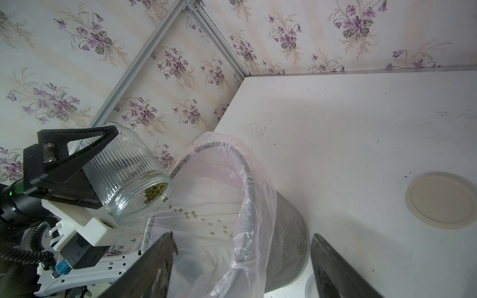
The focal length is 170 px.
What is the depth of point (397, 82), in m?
0.41
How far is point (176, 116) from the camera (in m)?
0.75
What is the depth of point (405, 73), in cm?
41.4
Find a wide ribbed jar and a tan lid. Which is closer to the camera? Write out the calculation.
Wide ribbed jar: at (126, 175), depth ~ 21.5 cm
Tan lid: at (426, 203), depth ~ 29.6 cm
Depths: 21.5 < 29.6
Closer: wide ribbed jar
